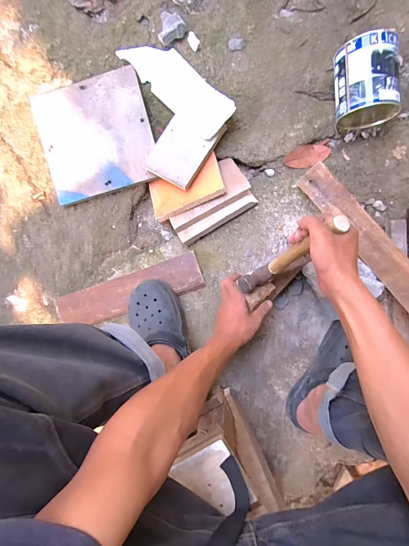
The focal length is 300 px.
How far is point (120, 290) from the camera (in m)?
0.679
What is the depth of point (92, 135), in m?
0.669
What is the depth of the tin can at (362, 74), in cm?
57.9
